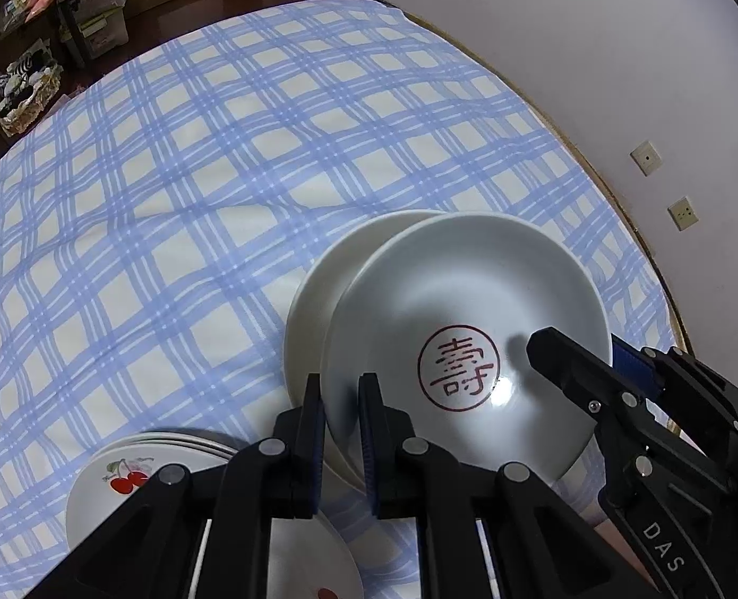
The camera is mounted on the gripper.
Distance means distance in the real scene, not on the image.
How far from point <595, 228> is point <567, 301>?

22 cm

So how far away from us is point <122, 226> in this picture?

17 cm

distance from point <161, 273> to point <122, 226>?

5 cm

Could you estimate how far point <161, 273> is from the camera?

17 cm

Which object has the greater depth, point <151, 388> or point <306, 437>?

point <151, 388>

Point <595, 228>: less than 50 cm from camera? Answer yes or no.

yes

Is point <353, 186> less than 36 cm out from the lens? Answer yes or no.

yes

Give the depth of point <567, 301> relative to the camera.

12 cm

